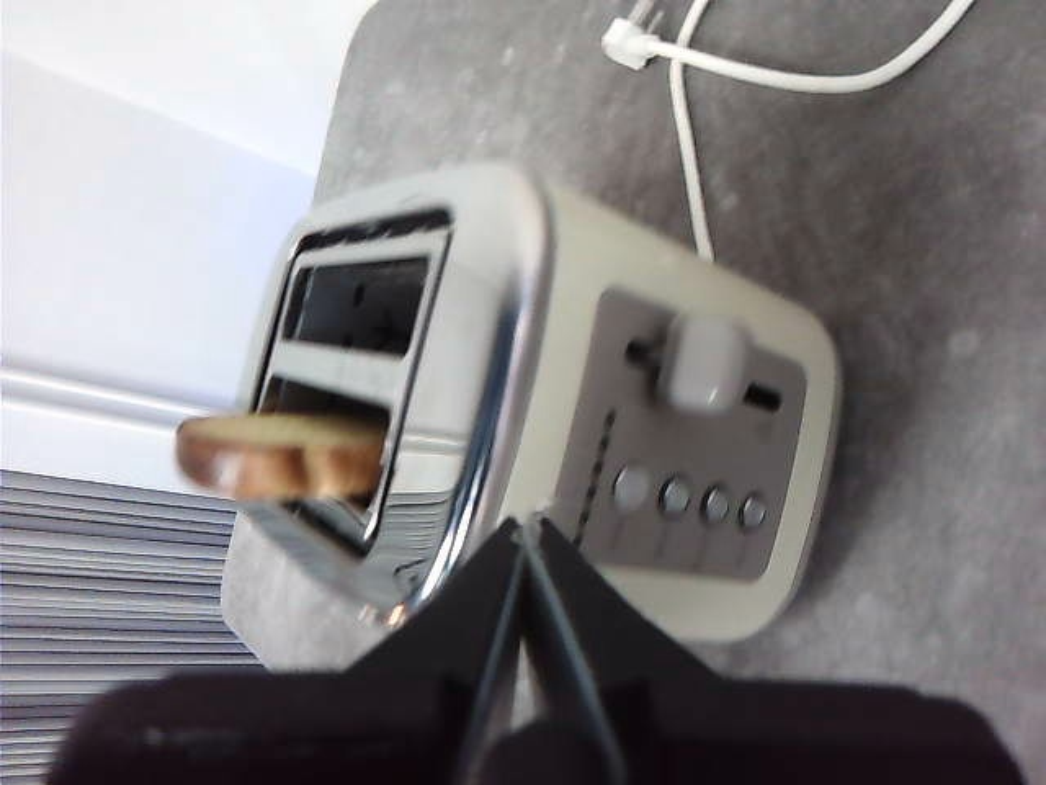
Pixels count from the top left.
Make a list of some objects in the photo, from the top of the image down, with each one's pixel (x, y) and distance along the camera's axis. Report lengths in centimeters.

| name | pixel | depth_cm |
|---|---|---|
| white power cable | [625, 41] | 46.9 |
| cream toaster | [523, 347] | 20.6 |
| bread slice | [272, 455] | 25.5 |

